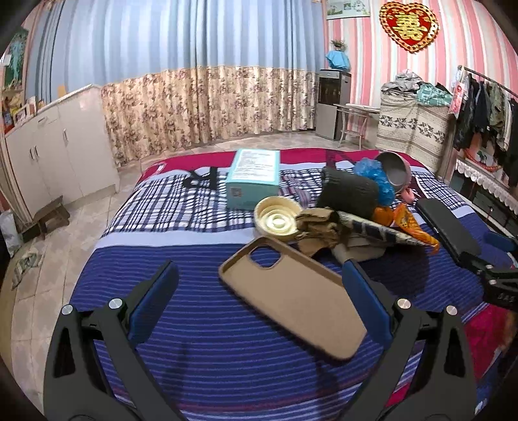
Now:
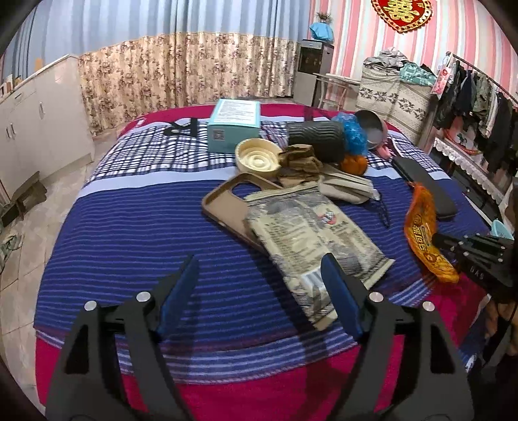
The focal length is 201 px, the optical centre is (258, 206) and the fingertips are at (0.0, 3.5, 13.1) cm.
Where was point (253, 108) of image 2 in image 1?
[272, 159]
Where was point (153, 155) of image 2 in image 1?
[172, 211]
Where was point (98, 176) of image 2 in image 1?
[116, 228]
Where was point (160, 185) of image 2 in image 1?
[177, 247]
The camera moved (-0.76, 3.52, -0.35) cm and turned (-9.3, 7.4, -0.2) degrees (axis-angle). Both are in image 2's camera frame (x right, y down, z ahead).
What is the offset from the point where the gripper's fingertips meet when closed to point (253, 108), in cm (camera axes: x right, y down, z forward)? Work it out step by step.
In image 1: (272, 159)
Lens distortion: too large to triangulate
Depth ≈ 29.0 cm
Right of the camera ≈ -0.9 cm
Down from the camera ≈ -15.5 cm
From the fingertips = (right, down, depth) − fingertips = (-0.9, -15.5, 29.0) − (0.0, 3.5, 13.1) = (-0.9, -19.0, 15.9) cm
Would the fingertips close on that exact spot? no
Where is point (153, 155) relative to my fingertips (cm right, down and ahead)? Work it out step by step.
In image 1: (172, 211)
Lens distortion: too large to triangulate
Depth ≈ 25.0 cm
Right of the camera ≈ -14.9 cm
Down from the camera ≈ -7.1 cm
From the fingertips = (right, down, depth) − fingertips = (-14.9, -7.1, 25.0) − (0.0, 3.5, 13.1) = (-14.9, -10.6, 11.9) cm
Would the fingertips close on that exact spot? no
